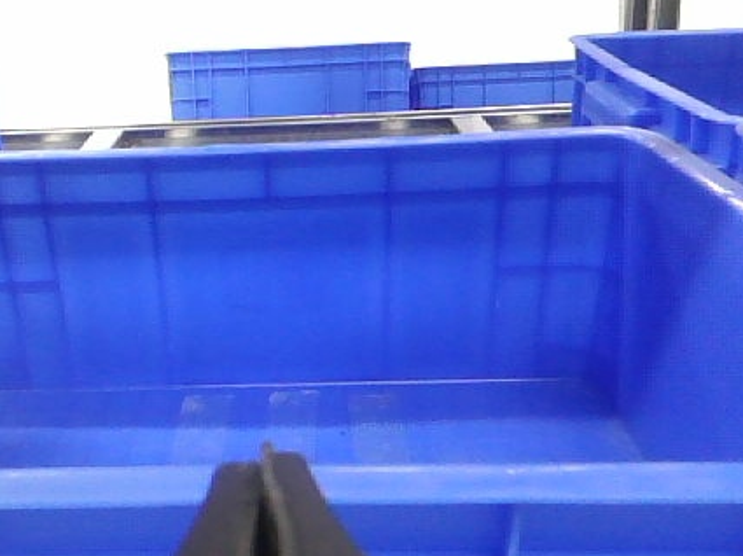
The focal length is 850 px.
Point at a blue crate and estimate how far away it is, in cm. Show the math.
Location: (322, 79)
Endpoints: (171, 87), (408, 76)
Apparent size = √((408 − 171)² + (87 − 76)²) = 237 px
True size ≈ 40.1 cm
Distance = focal length × true size ÷ apparent size = 850 × 40.1 ÷ 237 = 143.8 cm
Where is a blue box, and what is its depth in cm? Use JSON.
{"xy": [504, 84], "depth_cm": 168.3}
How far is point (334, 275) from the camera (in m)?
0.51
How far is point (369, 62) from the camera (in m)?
1.43
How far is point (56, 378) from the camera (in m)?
0.55
